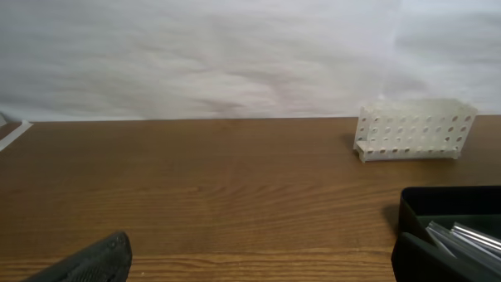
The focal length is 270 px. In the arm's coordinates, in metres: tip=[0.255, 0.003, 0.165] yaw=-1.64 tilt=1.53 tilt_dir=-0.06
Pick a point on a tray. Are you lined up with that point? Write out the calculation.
Tray: pixel (464, 203)
Where the gripper would land if it went straight down: below the image
Error right in the image ≈ 0.256 m
Error up in the image ≈ 0.208 m
Image right, in the arm's axes = (cos(yaw), sin(yaw)) = (cos(-1.64), sin(-1.64)) = (-0.069, -0.998)
Image up, in the arm's axes = (-sin(yaw), cos(yaw)) = (0.998, -0.069)
Move = error right × image right + error up × image up = 0.256 × (-0.069, -0.998) + 0.208 × (0.998, -0.069) = (0.190, -0.270) m
Goal = tip + move = (0.255, 0.003) + (0.190, -0.270) = (0.445, -0.267) m
Distance to move = √(0.190² + (-0.270)²) = 0.330 m
Lined up (within 0.02 m)? 0.330 ≥ 0.02, so no
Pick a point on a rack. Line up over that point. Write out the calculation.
Rack: pixel (415, 128)
Where the gripper would land if it went straight down: below the image
Error right in the image ≈ 0.248 m
Error up in the image ≈ 0.350 m
Image right, in the arm's axes = (cos(yaw), sin(yaw)) = (cos(-1.64), sin(-1.64)) = (-0.069, -0.998)
Image up, in the arm's axes = (-sin(yaw), cos(yaw)) = (0.998, -0.069)
Move = error right × image right + error up × image up = 0.248 × (-0.069, -0.998) + 0.350 × (0.998, -0.069) = (0.332, -0.272) m
Goal = tip + move = (0.255, 0.003) + (0.332, -0.272) = (0.587, -0.269) m
Distance to move = √(0.332² + (-0.272)²) = 0.429 m
Already lined up (within 0.02 m)? 0.429 ≥ 0.02, so no
